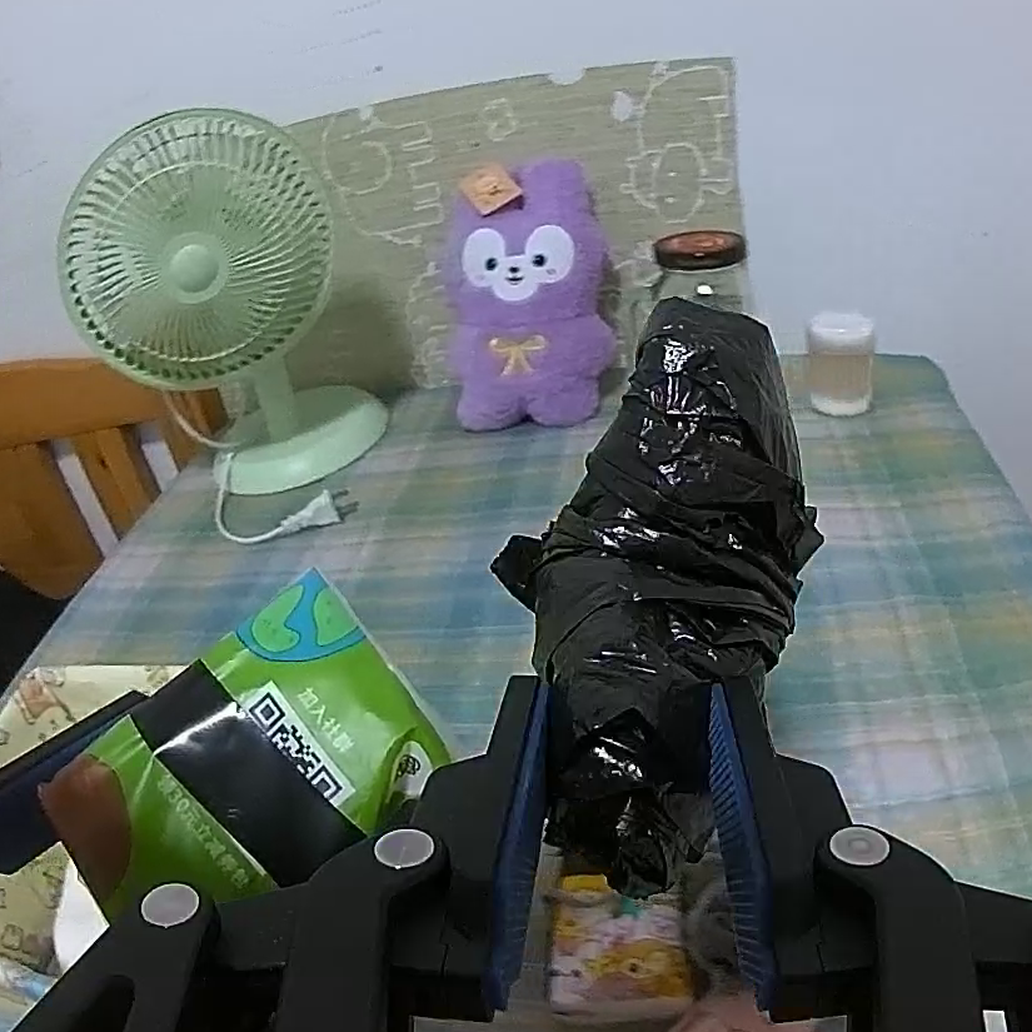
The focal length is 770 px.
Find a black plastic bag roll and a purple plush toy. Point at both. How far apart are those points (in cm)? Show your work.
Black plastic bag roll: at (664, 581), depth ≈ 12.3 cm
Purple plush toy: at (532, 343), depth ≈ 59.6 cm
Difference in the image plane ≈ 16.2 cm
Depth difference = 59.6 − 12.3 = 47.3 cm
Straight-line distance = √(difference in the image plane² + depth difference²) = √(16.2² + 47.3²) = 50.0 cm
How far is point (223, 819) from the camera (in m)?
0.106
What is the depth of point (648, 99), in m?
0.582
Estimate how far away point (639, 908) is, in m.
0.256
